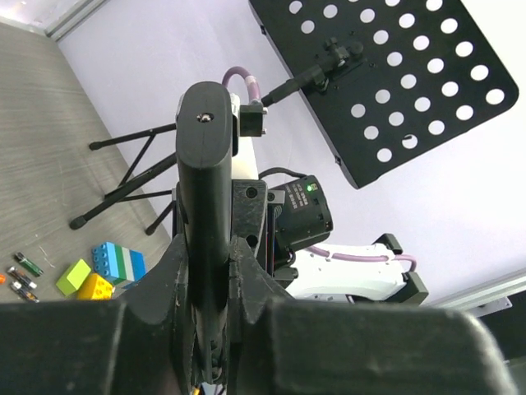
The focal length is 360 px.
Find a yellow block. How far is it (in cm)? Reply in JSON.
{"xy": [96, 290], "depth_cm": 52.3}
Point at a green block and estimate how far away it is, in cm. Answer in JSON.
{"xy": [69, 283], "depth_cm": 50.8}
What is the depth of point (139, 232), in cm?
77.3
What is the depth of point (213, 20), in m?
0.803
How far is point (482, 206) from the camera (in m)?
0.764
